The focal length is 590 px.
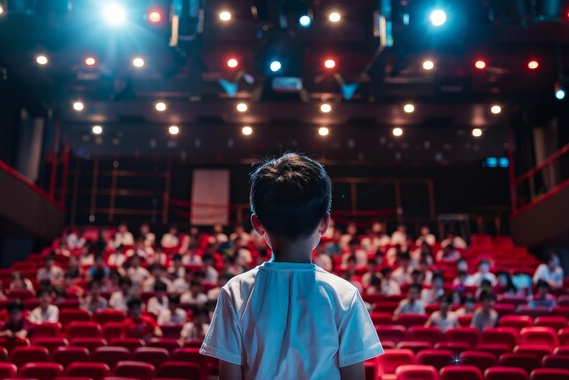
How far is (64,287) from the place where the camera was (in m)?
8.36

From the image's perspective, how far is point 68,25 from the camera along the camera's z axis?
8910 millimetres

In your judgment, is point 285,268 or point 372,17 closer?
point 285,268

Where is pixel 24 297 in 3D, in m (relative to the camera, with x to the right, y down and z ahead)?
(-3.40, 1.40, 7.70)

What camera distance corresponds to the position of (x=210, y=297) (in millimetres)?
7608

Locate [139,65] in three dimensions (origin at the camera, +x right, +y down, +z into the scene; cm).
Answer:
(-254, -218, 1033)

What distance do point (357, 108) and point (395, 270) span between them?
430 centimetres

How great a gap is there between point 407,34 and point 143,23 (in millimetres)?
3639

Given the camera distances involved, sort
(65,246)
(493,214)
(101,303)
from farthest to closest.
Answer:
(493,214) → (65,246) → (101,303)

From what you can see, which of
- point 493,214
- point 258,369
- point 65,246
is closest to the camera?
point 258,369

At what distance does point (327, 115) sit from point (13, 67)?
6.23m

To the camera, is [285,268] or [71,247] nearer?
[285,268]

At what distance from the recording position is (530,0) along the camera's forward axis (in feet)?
23.9

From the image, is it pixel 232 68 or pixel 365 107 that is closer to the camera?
pixel 232 68

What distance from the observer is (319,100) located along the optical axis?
12.0 meters

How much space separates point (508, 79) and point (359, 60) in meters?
2.84

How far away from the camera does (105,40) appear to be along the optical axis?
31.0ft

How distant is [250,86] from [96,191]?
4.90 m

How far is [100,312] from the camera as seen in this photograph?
6.72 meters

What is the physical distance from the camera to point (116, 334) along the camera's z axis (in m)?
6.04

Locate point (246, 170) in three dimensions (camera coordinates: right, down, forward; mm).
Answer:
(-896, -454, 14044)

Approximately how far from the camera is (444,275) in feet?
29.9

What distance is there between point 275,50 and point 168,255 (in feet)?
14.6
